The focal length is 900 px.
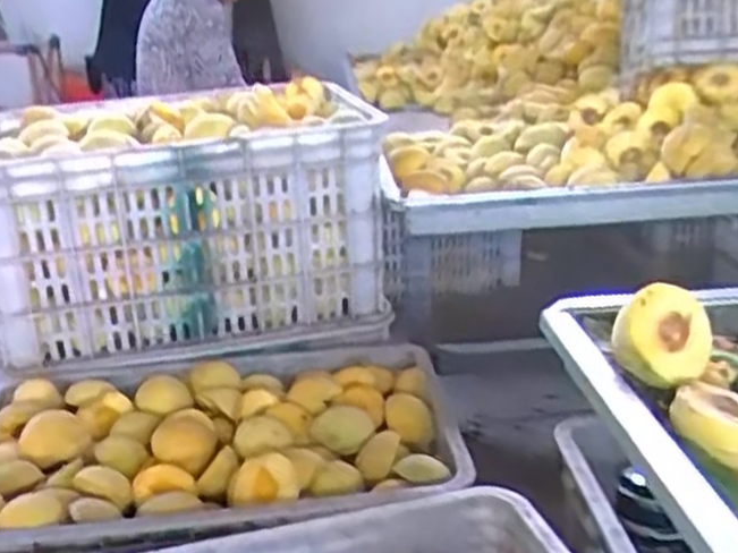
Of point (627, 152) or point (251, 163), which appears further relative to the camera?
point (627, 152)

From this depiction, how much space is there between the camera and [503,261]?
2.12 metres

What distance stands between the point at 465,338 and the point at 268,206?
49.5 centimetres

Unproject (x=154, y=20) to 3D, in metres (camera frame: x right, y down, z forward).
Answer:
(-0.547, -0.653, 2.286)

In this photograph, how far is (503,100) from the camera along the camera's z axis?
6.511ft

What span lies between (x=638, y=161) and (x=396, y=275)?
45.4 centimetres

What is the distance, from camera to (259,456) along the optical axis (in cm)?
85.9

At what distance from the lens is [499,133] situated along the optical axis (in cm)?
157.2

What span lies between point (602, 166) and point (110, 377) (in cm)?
70.6

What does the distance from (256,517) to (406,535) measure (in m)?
0.13

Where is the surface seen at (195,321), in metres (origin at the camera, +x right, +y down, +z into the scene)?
(-0.225, 0.058, 1.164)

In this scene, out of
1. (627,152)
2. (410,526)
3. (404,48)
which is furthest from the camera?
(404,48)

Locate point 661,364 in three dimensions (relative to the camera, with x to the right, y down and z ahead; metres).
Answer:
(0.206, 0.062, 0.641)

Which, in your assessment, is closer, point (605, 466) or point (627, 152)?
point (605, 466)

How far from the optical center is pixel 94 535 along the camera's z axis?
2.608 ft

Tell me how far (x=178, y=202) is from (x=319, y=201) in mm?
179

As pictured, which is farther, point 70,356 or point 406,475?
point 70,356

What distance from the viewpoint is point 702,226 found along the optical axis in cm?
180.3

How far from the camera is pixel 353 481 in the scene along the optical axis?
853 mm

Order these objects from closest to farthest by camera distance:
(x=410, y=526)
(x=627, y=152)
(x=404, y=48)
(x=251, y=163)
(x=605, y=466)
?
1. (x=410, y=526)
2. (x=605, y=466)
3. (x=251, y=163)
4. (x=627, y=152)
5. (x=404, y=48)

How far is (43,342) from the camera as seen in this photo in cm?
111.4

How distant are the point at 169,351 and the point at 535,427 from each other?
62.6 centimetres

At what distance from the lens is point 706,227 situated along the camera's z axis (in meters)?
1.80
